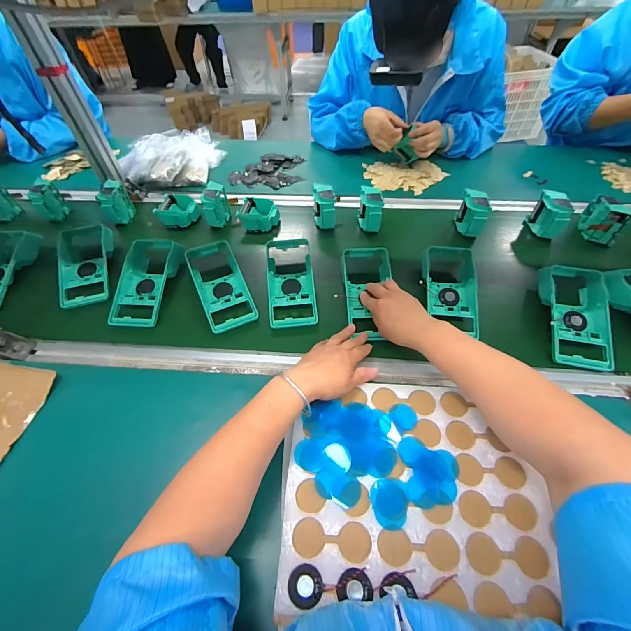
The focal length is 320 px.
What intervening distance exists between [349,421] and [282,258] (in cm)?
37.2

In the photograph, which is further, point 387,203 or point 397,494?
point 387,203

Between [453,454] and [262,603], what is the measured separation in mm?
264

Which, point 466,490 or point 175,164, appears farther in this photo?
point 175,164

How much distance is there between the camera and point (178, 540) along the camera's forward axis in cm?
27.3

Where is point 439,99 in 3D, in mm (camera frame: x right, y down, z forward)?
(317, -551, 825)

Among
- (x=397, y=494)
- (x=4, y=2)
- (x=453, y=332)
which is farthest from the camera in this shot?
(x=4, y=2)

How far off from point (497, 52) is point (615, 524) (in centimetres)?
100.2

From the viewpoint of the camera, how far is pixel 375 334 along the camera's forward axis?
1.687 ft

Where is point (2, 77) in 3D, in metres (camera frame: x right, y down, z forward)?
(-0.868, -0.661, 0.896)

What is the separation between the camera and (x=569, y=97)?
88.5cm

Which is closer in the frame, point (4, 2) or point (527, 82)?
point (4, 2)

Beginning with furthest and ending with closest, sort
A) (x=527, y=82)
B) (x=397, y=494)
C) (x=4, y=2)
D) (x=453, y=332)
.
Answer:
1. (x=527, y=82)
2. (x=4, y=2)
3. (x=453, y=332)
4. (x=397, y=494)

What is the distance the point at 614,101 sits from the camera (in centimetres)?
88.0

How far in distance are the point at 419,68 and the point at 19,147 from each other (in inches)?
42.45

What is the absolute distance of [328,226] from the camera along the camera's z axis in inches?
27.32

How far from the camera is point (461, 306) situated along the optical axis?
1.807 feet

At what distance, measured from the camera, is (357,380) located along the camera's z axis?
429 mm

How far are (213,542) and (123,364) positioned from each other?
0.315 metres

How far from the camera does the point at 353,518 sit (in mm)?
351

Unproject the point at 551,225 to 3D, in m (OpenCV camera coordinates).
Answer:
(0.473, -0.181, 0.647)

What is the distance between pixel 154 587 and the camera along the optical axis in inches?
9.32

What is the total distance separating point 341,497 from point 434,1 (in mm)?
789
